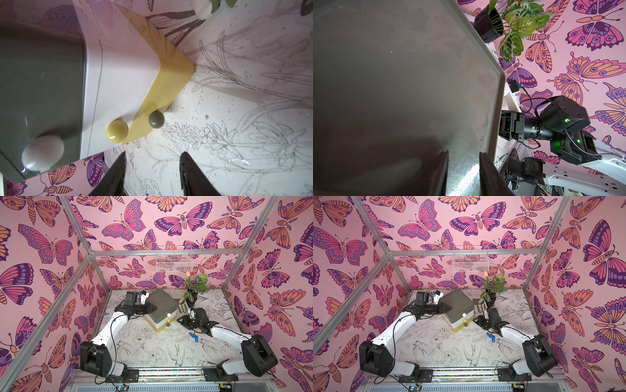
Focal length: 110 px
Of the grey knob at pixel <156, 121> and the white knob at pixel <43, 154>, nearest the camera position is the white knob.
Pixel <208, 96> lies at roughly 16 centimeters from the camera.
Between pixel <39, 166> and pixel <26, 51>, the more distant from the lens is pixel <39, 166>.
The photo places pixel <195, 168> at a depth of 7 centimeters.
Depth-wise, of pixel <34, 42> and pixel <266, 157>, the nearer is pixel <34, 42>.
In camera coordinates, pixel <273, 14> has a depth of 11 centimeters.
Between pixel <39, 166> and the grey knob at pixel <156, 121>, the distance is 14 centimeters.
